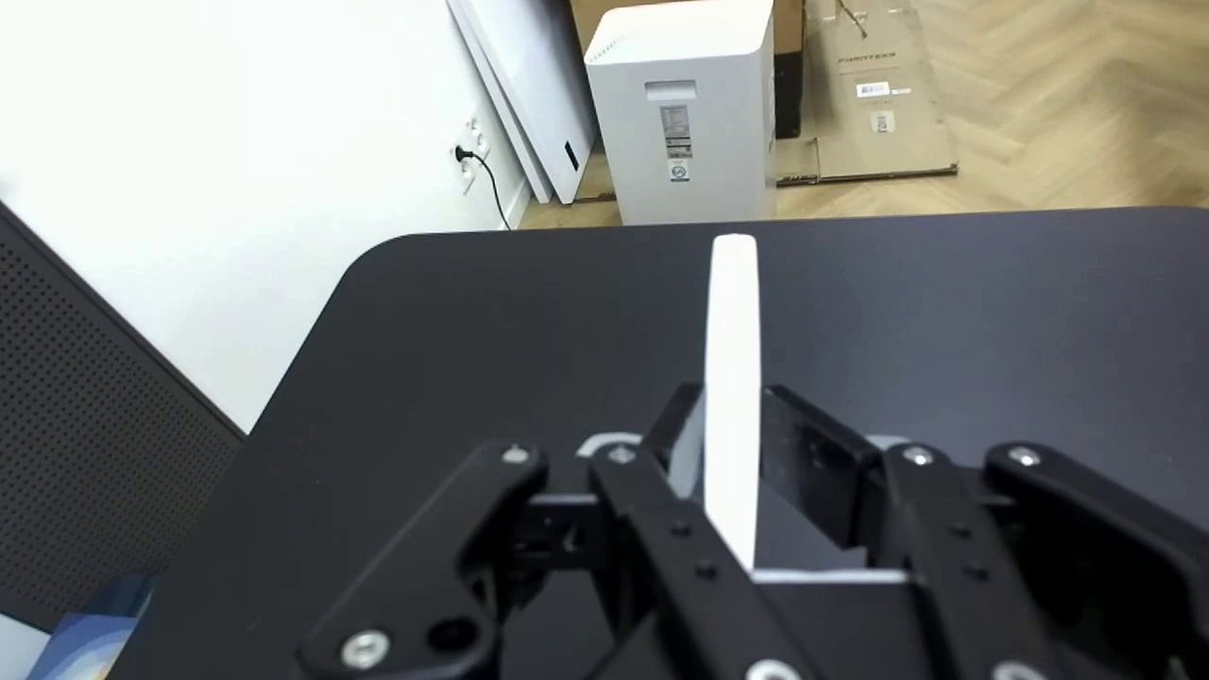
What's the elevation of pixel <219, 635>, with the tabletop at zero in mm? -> 0
